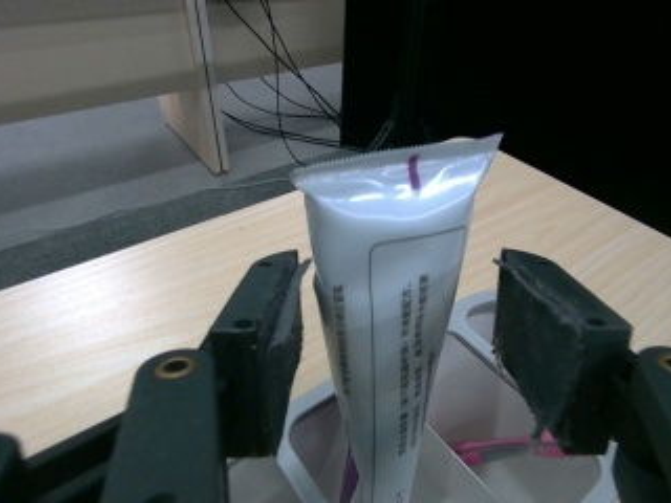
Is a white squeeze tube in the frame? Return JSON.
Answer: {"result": true}
